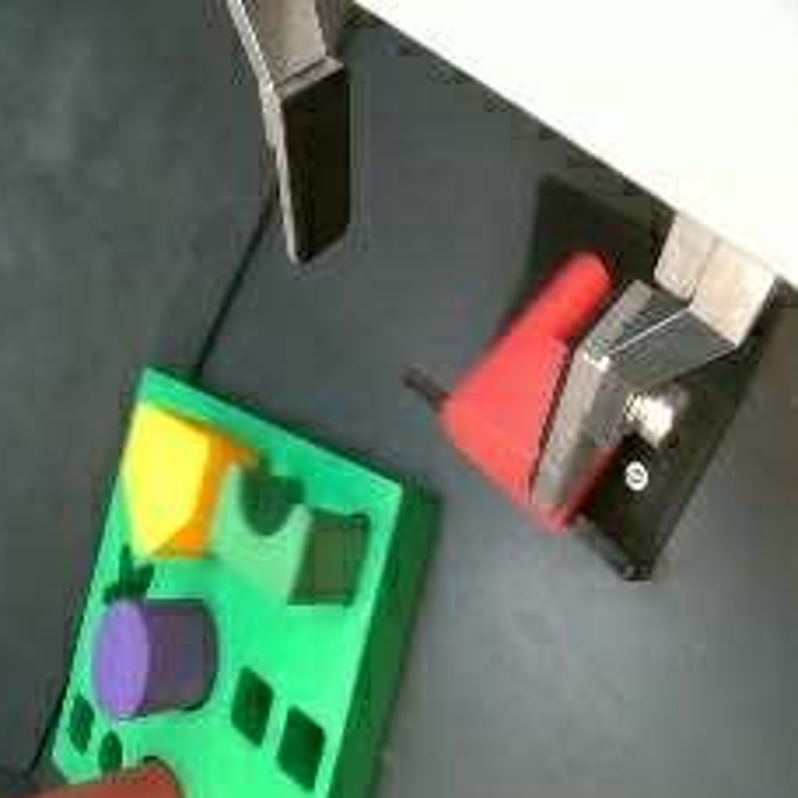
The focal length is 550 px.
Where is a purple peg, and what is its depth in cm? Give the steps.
Pixel: (152, 656)
Endpoints: (96, 659), (215, 659)
Apparent span = 215 - 96 = 119 px
Physical span ≈ 6.5 cm
Distance from the camera = focal length × physical span / apparent span = 550 × 6.5 / 119 = 30.0 cm
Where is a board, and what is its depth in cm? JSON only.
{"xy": [358, 719], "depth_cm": 29.7}
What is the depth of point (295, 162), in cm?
16.3
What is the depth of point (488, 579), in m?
0.308
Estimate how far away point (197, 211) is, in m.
0.410
